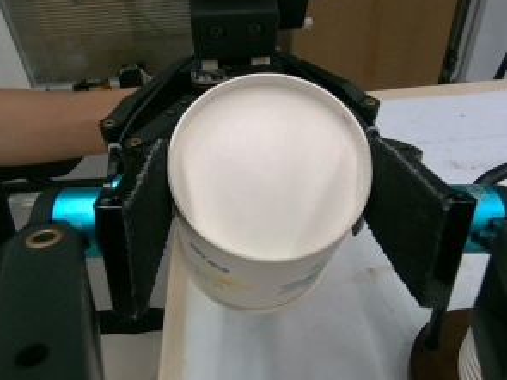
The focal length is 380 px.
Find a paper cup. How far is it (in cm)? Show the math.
Position in the image: (270, 152)
Edges: (172, 191), (368, 191)
Size in the image = 368 - 172 = 196 px
Real size ≈ 5.2 cm
Depth = focal length · real size / size in the image = 380 · 5.2 / 196 = 10.1 cm
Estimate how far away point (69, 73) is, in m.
1.975
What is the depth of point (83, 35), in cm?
186.7
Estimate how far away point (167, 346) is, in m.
0.246
